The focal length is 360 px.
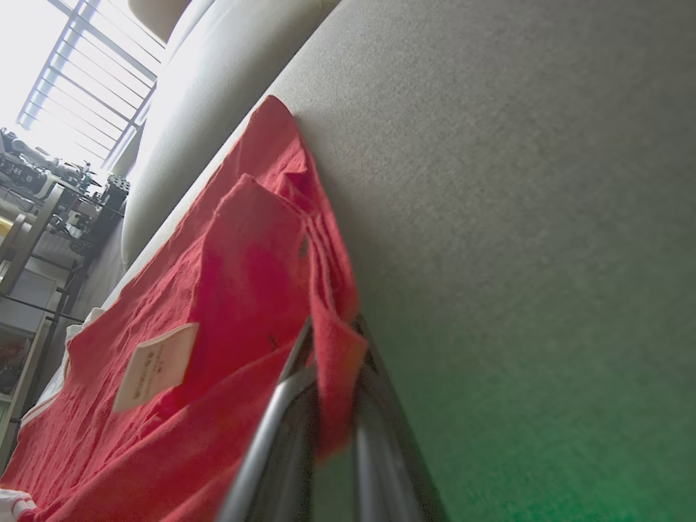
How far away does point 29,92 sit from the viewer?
277.5 centimetres

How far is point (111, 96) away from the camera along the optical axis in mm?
2979

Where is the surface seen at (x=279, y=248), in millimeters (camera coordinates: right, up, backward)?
(-27, 5, -139)

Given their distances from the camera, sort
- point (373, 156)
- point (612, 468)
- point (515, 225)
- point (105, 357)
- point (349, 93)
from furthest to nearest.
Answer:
1. point (105, 357)
2. point (349, 93)
3. point (373, 156)
4. point (515, 225)
5. point (612, 468)

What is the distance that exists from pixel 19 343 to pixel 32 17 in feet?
8.119

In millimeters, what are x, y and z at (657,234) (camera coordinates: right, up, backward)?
(73, 6, -86)

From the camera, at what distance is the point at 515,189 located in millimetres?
111

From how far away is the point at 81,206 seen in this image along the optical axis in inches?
98.50

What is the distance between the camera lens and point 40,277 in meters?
2.264

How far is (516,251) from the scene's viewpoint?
0.104m

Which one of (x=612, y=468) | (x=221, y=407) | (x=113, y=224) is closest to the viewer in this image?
(x=612, y=468)

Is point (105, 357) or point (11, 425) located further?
point (11, 425)

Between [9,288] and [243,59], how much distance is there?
2.122m

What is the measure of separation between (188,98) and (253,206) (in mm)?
654

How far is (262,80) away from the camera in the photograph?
1.624 ft

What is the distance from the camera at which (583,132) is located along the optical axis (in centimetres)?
10.5

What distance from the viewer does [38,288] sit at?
87.51 inches

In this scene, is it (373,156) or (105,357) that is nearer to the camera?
(373,156)

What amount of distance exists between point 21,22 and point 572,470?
13.125 ft

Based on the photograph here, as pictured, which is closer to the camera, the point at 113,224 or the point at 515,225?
the point at 515,225

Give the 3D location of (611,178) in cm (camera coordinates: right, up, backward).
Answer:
(6.9, 2.2, -9.6)

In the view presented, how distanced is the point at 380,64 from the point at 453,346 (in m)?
0.155

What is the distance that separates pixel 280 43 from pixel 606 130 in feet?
1.650
